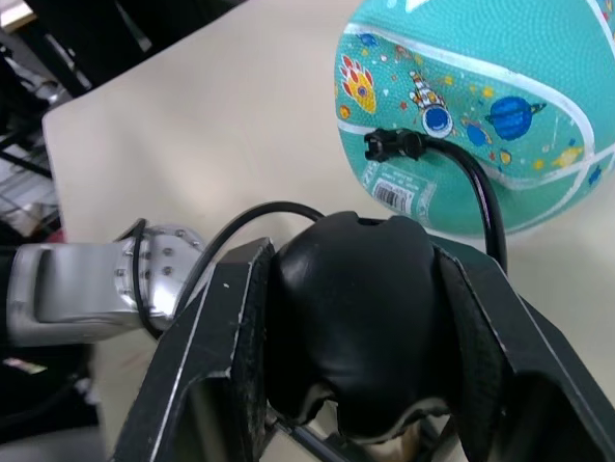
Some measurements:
Tell me the distance from the camera to the point at (x=457, y=56).

Close to 7.4 inches.

distance camera the point at (x=236, y=290)

Around 2.7 inches.

What depth does the camera see the point at (x=112, y=304) at?

I'd estimate 9.5 inches.

